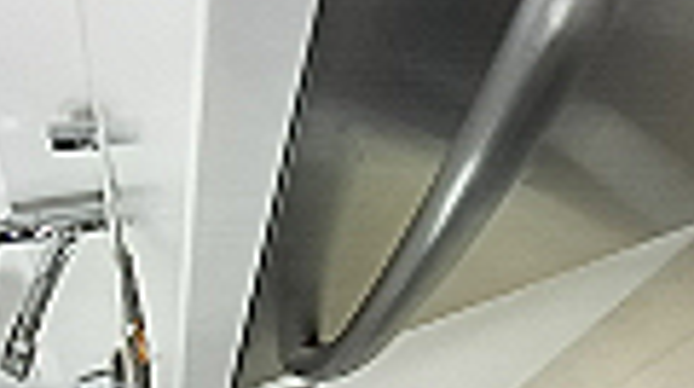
The camera sees the surface at 644,361 at a depth of 988 millimeters.
The camera depth at the surface at 216,83 is 177 millimeters.
The offset in depth of the surface at 240,304 relative to the surface at 309,66 is 102 millimeters.
Out of the surface at 477,170 and the surface at 297,159, the one further from the camera is the surface at 297,159.
